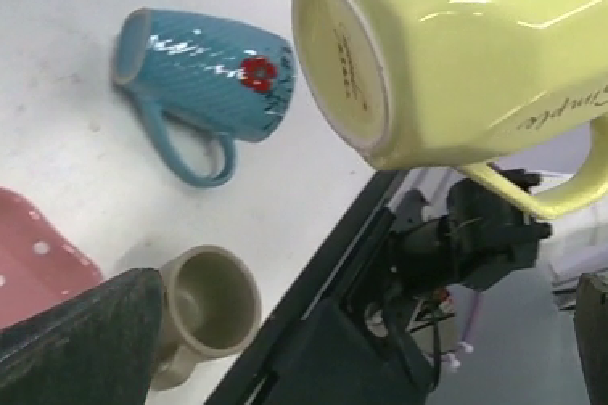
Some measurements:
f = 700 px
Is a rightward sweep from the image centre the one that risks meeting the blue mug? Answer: no
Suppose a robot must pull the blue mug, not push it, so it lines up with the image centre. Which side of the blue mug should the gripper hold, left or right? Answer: right
